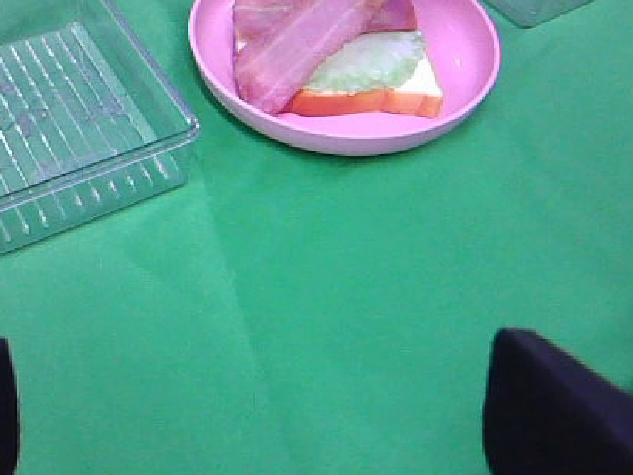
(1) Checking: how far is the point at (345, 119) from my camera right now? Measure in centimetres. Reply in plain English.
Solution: The camera sees the point at (345, 119) at a depth of 49.8 cm.
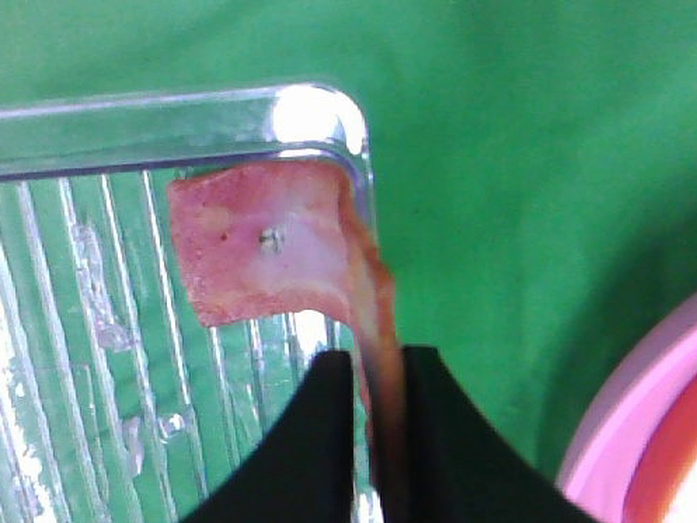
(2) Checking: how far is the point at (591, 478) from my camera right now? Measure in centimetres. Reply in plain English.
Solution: The camera sees the point at (591, 478) at a depth of 18.0 cm.
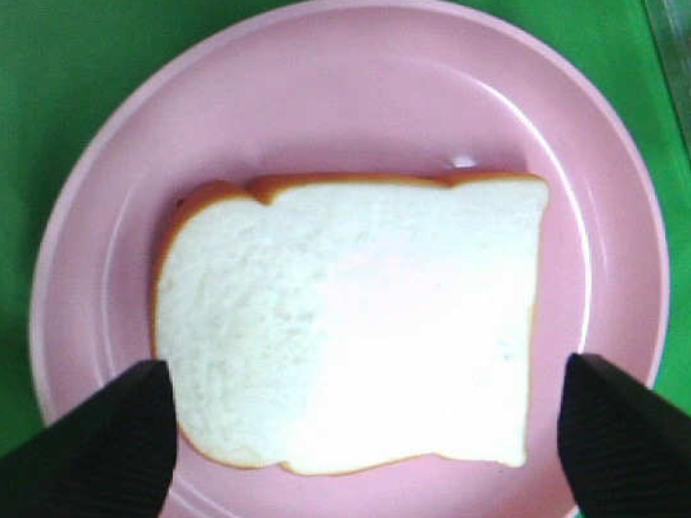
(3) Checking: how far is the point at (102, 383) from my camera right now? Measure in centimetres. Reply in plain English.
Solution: The camera sees the point at (102, 383) at a depth of 20.2 cm.
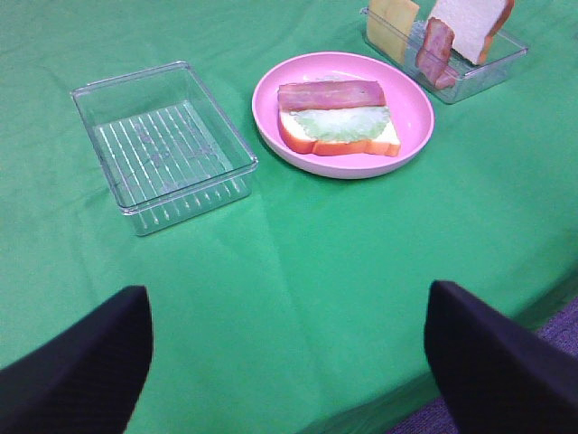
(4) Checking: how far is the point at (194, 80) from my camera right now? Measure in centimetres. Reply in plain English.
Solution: The camera sees the point at (194, 80) at a depth of 51.0 cm.
